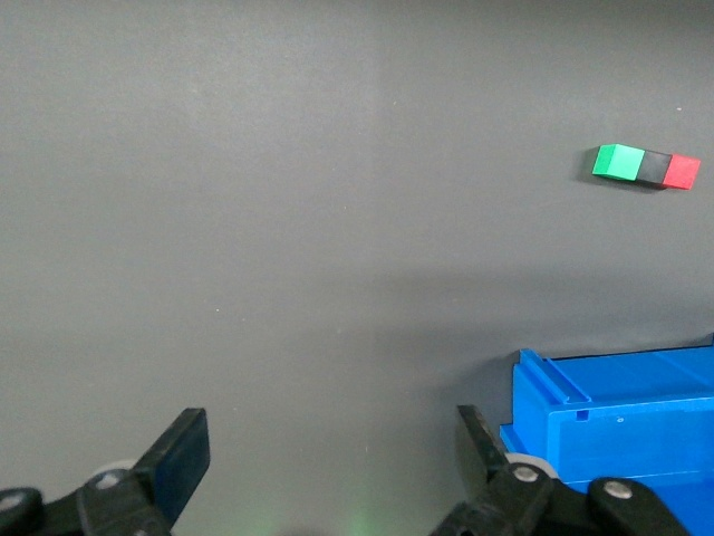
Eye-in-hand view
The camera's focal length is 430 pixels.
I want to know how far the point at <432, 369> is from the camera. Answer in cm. 58.7 centimeters
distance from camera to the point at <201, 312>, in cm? 55.9 centimeters
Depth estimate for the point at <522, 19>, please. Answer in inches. 19.3 inches
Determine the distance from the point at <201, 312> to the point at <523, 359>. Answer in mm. 427 millimeters
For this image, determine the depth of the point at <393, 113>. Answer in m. 0.509 meters
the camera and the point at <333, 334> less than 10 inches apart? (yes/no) no
